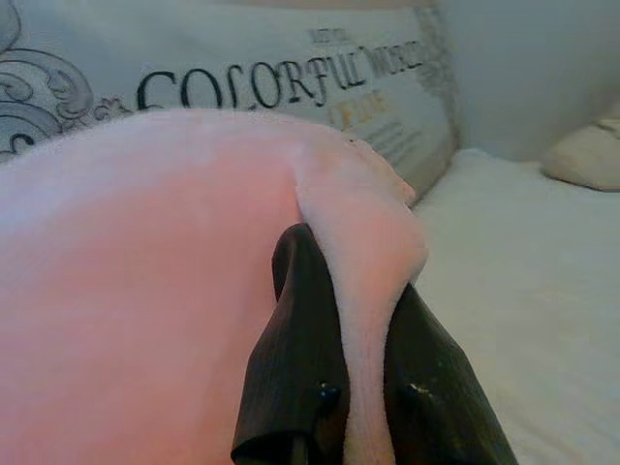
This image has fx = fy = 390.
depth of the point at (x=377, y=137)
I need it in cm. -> The camera is 74.2 cm from the point at (x=377, y=137).
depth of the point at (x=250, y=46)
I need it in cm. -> The camera is 53.3 cm from the point at (x=250, y=46).
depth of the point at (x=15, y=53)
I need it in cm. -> The camera is 33.4 cm from the point at (x=15, y=53).
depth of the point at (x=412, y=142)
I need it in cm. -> The camera is 83.9 cm from the point at (x=412, y=142).
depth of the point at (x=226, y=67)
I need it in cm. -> The camera is 50.1 cm from the point at (x=226, y=67).
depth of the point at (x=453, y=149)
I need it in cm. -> The camera is 90.3 cm from the point at (x=453, y=149).
